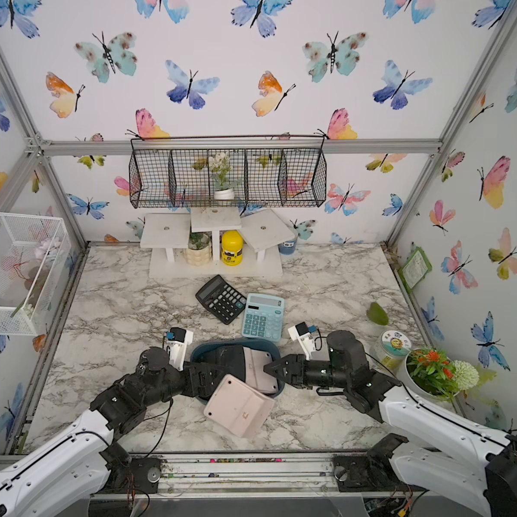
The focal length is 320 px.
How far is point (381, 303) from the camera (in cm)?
106.6
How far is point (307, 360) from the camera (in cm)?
73.6
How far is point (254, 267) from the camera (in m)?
1.164
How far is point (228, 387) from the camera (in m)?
0.778
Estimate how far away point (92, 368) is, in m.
0.927
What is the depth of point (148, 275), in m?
1.129
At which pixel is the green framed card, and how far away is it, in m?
(412, 275), 1.131 m
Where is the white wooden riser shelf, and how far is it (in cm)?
(167, 255), 114.0 cm
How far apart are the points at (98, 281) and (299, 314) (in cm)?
68.7
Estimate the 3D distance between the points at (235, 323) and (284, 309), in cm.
16.5
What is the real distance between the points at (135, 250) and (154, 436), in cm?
65.8
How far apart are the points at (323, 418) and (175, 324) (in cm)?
49.2
